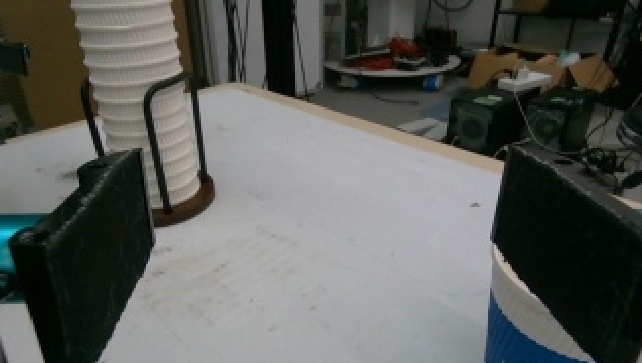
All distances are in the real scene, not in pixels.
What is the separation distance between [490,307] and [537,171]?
0.503 ft

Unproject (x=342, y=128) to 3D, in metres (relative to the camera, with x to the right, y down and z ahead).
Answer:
(0.028, -0.072, 0.614)

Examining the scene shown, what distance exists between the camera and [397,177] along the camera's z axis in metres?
0.479

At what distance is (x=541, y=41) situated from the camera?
3278 mm

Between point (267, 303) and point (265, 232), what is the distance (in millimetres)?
90

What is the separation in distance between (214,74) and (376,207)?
193.3 centimetres

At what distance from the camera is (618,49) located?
2.784 metres

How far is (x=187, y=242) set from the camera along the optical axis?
372mm

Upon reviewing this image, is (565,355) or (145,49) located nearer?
(565,355)

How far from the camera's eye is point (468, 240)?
1.238 feet

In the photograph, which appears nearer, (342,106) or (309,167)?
(309,167)

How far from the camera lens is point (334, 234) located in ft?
1.261

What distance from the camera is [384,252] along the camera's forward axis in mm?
361

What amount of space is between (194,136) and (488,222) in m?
0.368

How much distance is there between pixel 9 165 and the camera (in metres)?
0.518

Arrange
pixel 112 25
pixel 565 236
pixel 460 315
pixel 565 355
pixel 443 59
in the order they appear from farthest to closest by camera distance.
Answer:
pixel 443 59 → pixel 112 25 → pixel 460 315 → pixel 565 355 → pixel 565 236

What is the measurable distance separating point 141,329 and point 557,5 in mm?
3151

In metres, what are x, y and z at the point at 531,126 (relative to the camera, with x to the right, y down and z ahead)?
(0.784, -0.204, 1.717)

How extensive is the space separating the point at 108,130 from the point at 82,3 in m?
0.103

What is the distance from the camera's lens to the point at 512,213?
10.0 centimetres

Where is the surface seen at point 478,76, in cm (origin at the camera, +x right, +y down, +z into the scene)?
(91.1, -61.3, 266.0)

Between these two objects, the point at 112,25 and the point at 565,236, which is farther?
the point at 112,25

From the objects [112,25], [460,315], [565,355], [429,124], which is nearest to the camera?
[565,355]
